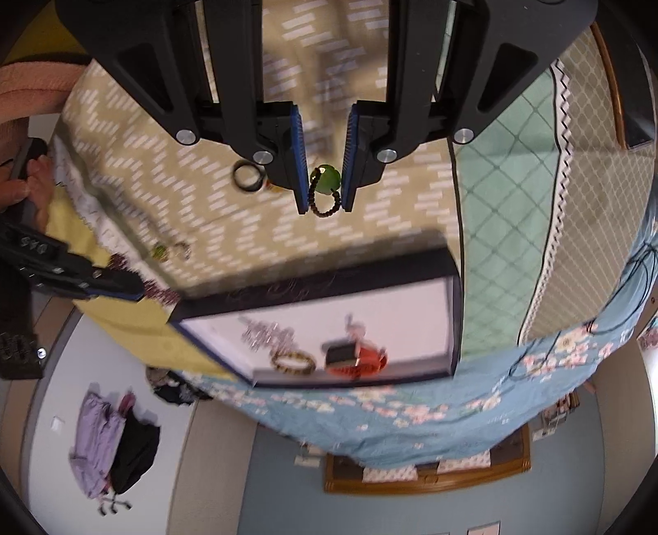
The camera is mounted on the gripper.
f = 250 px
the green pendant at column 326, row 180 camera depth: 0.128 meters
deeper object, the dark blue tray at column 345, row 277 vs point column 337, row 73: the dark blue tray at column 345, row 277
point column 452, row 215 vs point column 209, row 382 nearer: point column 452, row 215
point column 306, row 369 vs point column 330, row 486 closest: point column 306, row 369
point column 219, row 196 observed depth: 0.166 meters
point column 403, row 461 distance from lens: 1.392 meters
